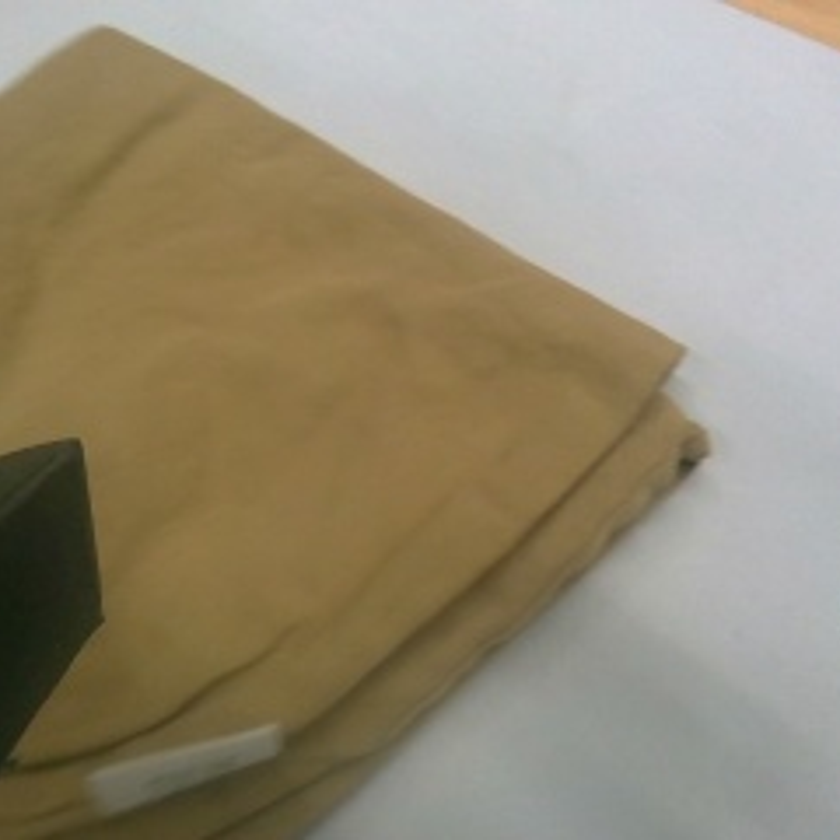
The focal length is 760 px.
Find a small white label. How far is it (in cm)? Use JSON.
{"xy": [183, 768], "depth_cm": 11.9}
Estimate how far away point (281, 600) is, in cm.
13.8
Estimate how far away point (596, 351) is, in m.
0.157
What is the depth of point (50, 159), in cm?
18.0
